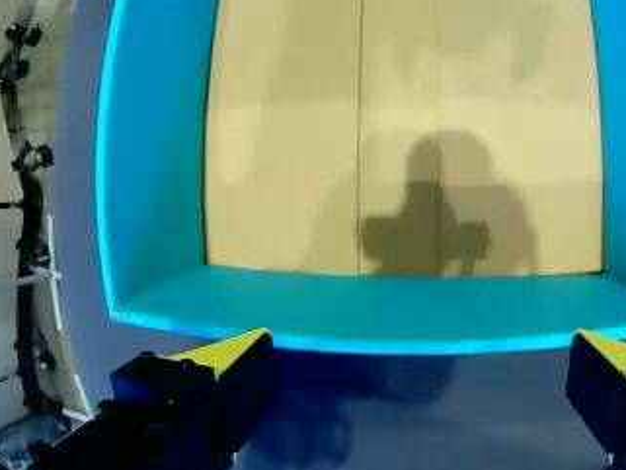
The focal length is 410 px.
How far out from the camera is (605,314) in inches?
7.77

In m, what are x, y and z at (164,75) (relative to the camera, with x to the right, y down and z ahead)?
(-0.125, -0.120, 0.300)

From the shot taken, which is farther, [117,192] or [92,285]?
[92,285]

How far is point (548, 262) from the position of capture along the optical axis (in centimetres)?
30.4

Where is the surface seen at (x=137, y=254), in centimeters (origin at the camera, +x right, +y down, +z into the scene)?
(-13.0, 1.7, 28.4)

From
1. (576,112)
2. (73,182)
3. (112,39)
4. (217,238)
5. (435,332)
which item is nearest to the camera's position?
(435,332)

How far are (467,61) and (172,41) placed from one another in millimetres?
247

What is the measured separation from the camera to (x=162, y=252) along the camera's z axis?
317 millimetres

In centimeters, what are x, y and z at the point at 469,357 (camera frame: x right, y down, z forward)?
(13.2, 11.3, 33.7)

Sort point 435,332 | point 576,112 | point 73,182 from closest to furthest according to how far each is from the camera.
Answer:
point 435,332
point 576,112
point 73,182

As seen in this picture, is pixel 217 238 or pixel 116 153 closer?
pixel 116 153

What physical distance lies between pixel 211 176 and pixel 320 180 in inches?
4.13

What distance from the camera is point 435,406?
13.81 inches

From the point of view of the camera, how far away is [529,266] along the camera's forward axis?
0.309 metres

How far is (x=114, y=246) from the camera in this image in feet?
0.848

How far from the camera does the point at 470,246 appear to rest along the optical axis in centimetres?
32.0

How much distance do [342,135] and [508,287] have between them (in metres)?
0.182

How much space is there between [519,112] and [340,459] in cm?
37.6

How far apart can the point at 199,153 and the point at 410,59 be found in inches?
8.07

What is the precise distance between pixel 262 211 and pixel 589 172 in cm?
28.6

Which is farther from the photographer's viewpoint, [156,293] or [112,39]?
[156,293]

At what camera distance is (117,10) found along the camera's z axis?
0.235m

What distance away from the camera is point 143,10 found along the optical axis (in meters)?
0.255
